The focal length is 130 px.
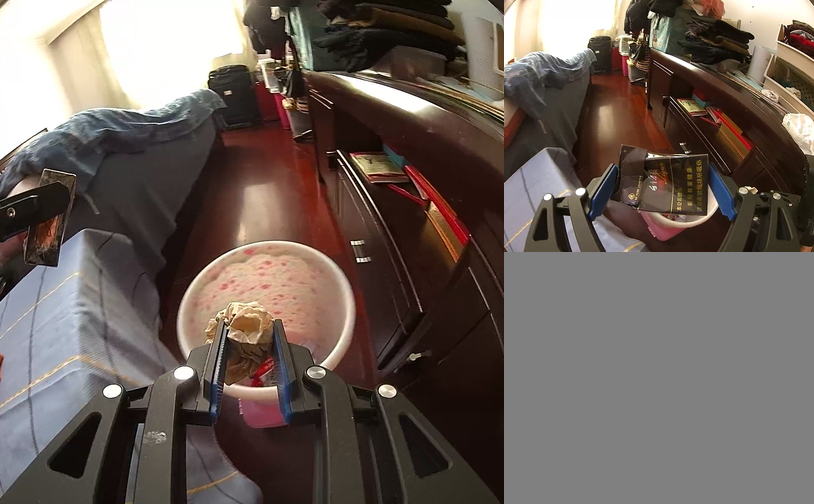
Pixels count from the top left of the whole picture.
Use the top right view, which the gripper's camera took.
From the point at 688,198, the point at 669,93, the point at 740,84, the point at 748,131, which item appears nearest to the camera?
the point at 688,198

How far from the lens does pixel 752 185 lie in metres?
0.318

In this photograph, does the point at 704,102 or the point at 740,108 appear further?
the point at 704,102

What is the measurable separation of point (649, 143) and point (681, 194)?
926 mm

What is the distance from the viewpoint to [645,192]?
95 mm

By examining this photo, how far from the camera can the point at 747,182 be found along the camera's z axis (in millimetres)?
340

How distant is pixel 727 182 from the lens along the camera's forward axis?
74mm

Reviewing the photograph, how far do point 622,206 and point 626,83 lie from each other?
1726 millimetres

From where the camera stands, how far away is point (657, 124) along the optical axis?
3.910 ft

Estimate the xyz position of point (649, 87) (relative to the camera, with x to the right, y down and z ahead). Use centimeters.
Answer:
(-8.9, -36.5, 120.9)

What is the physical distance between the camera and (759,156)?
301 mm

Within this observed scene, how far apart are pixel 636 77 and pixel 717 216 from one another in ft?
6.232

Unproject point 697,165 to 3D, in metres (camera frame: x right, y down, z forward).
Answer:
(0.031, 0.032, 0.098)

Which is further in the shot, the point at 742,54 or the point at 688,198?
the point at 742,54

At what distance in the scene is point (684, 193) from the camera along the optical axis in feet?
0.303

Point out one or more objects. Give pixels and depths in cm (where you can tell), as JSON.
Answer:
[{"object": "white-rimmed trash bin", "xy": [696, 220]}, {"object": "blue-grey checked cloth", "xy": [535, 190]}, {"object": "rumpled blue cover", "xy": [545, 73]}, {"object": "black cigarette pack", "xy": [668, 179], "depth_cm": 9.9}]

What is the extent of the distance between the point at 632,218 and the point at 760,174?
0.620 m

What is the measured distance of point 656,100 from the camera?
1.098 m
